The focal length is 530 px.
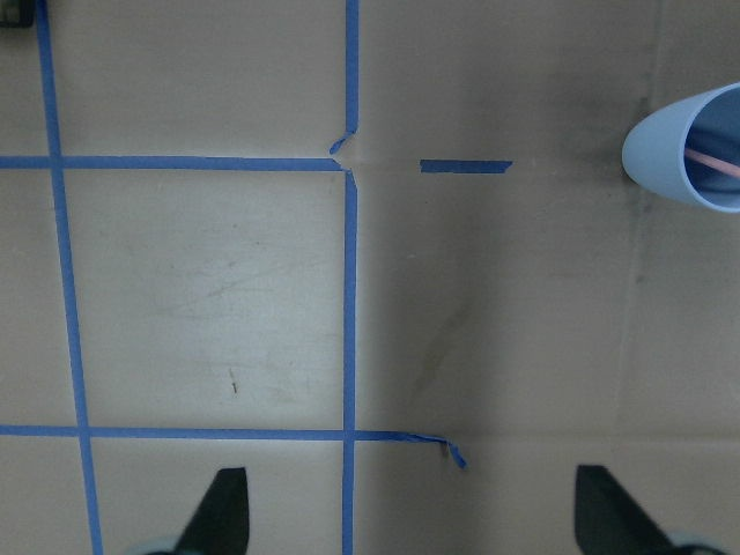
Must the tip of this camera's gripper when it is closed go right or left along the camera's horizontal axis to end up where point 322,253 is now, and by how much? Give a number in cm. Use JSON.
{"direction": "left", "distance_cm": 5.6}

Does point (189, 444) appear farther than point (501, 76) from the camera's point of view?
Yes

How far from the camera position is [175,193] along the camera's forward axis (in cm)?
43.9

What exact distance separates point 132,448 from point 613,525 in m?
0.470

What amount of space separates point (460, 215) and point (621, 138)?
0.464 feet

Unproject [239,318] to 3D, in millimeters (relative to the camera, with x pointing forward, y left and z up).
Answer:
(462, 117, -36)

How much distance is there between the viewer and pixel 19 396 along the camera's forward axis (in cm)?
47.8

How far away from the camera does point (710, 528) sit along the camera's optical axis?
50.3 centimetres

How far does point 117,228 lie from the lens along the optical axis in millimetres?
445

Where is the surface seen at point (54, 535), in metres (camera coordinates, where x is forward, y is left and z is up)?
(0.509, 0.306, -0.248)

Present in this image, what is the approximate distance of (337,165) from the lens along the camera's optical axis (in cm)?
43.4

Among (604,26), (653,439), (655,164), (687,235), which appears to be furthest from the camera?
(653,439)

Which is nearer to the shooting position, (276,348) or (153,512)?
(276,348)

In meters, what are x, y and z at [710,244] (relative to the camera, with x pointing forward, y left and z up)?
(0.447, -0.281, 0.027)

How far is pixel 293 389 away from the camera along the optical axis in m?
0.475

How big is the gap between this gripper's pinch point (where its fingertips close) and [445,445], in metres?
0.343

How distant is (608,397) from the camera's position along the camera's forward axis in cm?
47.5

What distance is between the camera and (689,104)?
1.103ft

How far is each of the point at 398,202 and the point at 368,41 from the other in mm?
127

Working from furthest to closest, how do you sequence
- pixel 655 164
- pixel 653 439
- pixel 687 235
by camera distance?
1. pixel 653 439
2. pixel 687 235
3. pixel 655 164

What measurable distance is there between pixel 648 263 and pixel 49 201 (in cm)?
50.2

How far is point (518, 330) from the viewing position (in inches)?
18.22

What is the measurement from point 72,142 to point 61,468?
11.67 inches

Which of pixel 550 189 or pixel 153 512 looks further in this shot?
pixel 153 512

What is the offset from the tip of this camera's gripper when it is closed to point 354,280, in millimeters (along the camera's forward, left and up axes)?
(294, 29, 55)

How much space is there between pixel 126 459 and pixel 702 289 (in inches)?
20.95

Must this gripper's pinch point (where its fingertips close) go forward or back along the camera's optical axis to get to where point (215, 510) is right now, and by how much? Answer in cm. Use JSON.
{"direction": "back", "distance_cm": 4.0}
